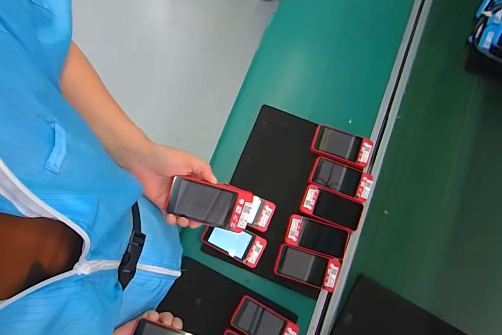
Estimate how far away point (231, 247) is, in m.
0.610
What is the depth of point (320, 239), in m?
0.612
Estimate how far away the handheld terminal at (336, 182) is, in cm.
63.6
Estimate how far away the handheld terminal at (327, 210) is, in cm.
62.5
